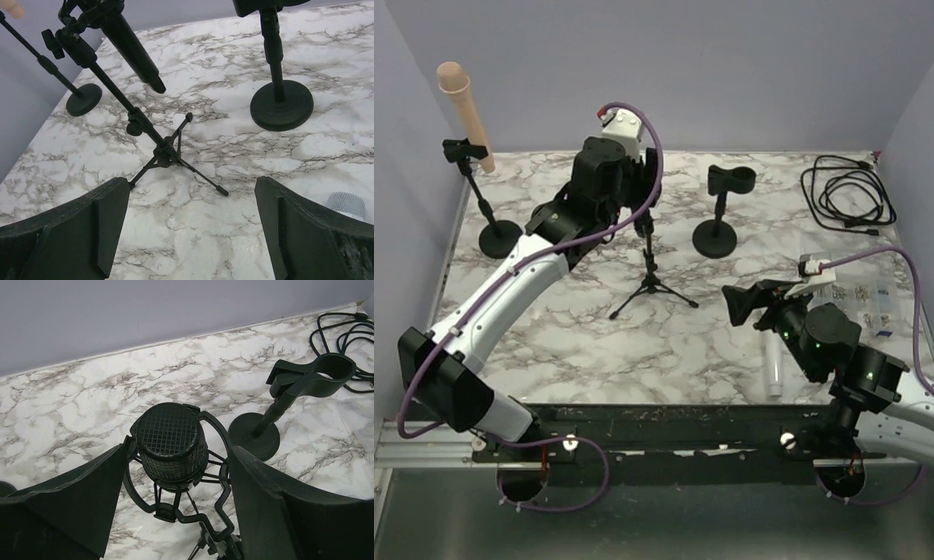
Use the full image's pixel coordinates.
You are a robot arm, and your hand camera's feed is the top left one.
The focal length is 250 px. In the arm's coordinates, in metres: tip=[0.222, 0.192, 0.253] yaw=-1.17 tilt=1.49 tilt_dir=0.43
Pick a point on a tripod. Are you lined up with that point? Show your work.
Tripod: at (164, 153)
Where the gripper would land if lowered vertically: (257, 259)
Error right in the picture ≈ -0.119 m
Error up in the picture ≈ 0.159 m
Picture right, in the arm's axes = (cos(yaw), sin(yaw)) = (cos(-1.17), sin(-1.17)) = (0.390, -0.921)
Picture up, in the arm's axes = (-sin(yaw), cos(yaw)) = (0.921, 0.390)
Move = error right · picture right + error up · picture up = -0.119 · (0.390, -0.921) + 0.159 · (0.921, 0.390) = (0.100, 0.172) m
Goal = tip + move = (0.222, 0.192) + (0.100, 0.172) = (0.322, 0.364) m
Length of the move = √(0.100² + 0.172²) = 0.199 m
Lined up (within 0.02 m)? 0.199 ≥ 0.02, so no
